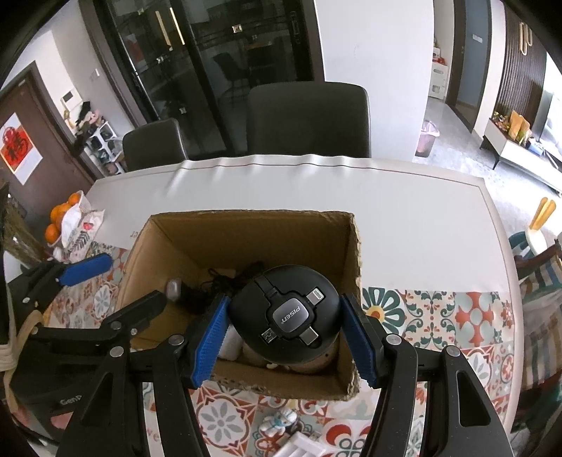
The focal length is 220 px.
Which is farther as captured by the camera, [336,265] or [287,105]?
[287,105]

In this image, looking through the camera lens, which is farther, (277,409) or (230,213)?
(277,409)

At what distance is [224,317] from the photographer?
0.108m

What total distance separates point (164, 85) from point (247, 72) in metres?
0.743

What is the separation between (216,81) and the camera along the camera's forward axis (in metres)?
1.105

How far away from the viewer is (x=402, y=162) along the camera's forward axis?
41.9cm

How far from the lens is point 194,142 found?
5.610 ft

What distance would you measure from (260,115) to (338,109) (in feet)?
0.773

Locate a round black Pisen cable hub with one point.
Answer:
(286, 313)

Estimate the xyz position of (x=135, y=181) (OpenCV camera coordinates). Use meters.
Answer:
(-0.497, -0.201, 0.580)

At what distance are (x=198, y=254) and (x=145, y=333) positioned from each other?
0.446ft

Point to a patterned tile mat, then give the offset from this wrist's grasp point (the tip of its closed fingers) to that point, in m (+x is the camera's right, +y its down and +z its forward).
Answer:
(439, 316), offset (0.229, 0.075, 0.118)

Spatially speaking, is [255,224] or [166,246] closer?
[255,224]

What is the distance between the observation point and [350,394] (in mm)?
108

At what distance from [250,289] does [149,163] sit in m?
0.779

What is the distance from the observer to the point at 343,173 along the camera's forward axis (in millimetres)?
424

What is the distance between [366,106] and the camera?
1.574 feet

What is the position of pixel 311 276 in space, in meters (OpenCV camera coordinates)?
(0.014, 0.018, 0.114)

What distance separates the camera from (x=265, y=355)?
10.3 centimetres
